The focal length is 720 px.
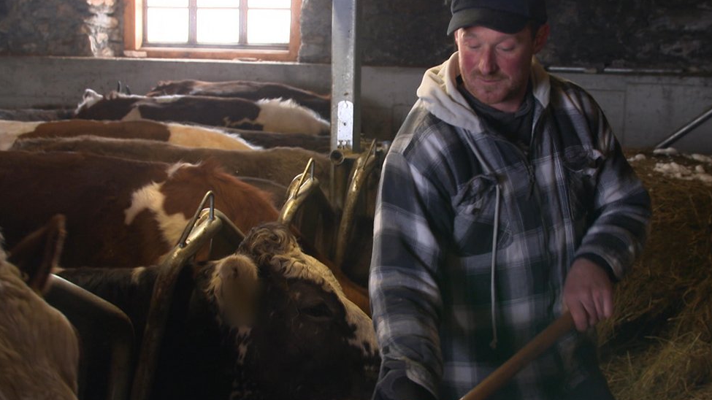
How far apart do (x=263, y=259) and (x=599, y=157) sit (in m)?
0.96

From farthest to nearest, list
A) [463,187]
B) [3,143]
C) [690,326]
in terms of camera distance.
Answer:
[3,143]
[690,326]
[463,187]

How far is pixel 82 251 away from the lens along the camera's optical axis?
8.64ft

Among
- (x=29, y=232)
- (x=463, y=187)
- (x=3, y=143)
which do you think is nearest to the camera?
(x=463, y=187)

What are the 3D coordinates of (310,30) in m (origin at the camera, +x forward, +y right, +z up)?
(8.10, -0.51, 1.92)

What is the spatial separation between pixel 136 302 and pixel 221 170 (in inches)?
44.4

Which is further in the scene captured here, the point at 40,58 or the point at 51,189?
the point at 40,58

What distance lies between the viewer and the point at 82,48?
28.6 ft

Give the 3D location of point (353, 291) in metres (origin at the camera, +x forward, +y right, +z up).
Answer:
(2.57, -0.01, -0.33)

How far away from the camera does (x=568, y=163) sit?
1476mm

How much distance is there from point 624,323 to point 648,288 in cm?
23

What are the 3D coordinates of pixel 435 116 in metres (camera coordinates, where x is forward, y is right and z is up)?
(1.46, 0.16, 0.17)

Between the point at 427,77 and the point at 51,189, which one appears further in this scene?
the point at 51,189

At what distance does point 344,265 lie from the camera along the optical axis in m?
3.12

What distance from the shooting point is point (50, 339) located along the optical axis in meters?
1.44

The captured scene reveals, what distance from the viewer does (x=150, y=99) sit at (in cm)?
684

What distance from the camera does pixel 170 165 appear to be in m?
3.00

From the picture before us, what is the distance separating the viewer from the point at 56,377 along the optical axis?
55.5 inches

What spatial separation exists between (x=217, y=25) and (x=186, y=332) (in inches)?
300

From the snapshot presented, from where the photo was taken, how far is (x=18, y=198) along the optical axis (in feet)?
9.03

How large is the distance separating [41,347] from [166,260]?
0.47 meters

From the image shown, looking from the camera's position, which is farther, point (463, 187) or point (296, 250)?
point (296, 250)

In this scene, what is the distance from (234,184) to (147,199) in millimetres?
330
